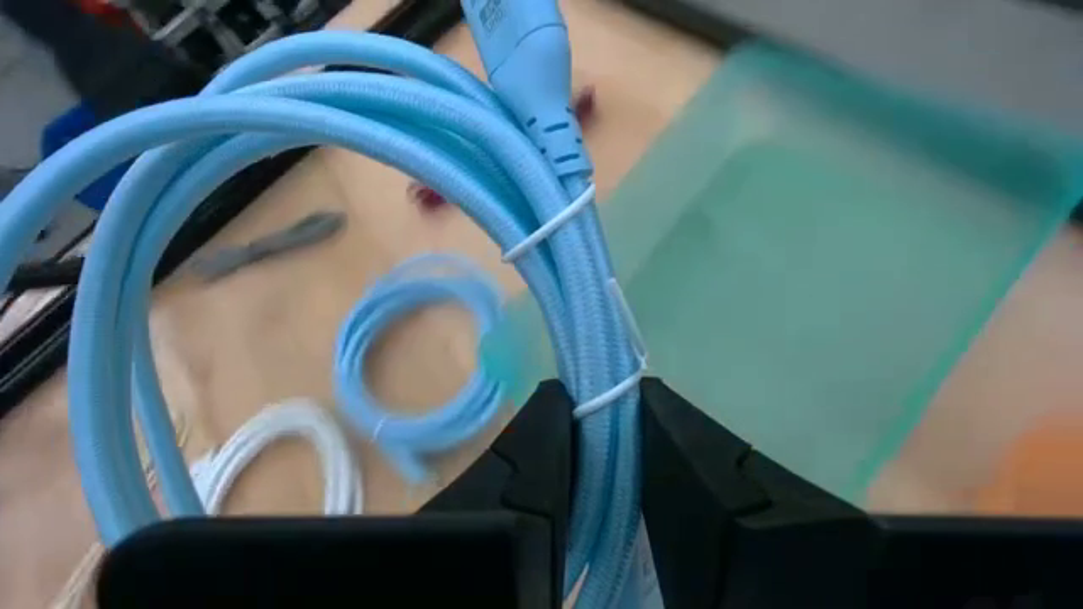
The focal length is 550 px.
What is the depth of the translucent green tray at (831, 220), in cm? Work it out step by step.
True size ≈ 23.0 cm
Edges: (676, 121), (972, 336)
Size in pixels = √((972 − 676)² + (336 − 121)²) = 366 px
Depth = focal length × true size ÷ size in pixels = 550 × 23.0 ÷ 366 = 34.6 cm
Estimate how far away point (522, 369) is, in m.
0.360
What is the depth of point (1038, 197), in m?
0.289
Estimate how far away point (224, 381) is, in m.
0.456
